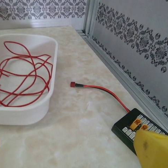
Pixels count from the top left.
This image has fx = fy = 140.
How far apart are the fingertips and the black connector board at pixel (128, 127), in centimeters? Approx. 18.1 cm
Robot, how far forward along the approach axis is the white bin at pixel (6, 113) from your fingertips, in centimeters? Approx. 9.2 cm
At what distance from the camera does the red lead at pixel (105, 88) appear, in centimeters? Approx. 30.6 cm
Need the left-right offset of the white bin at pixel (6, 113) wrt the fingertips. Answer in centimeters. Left: 8.5 cm
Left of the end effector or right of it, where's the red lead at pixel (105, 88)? Right
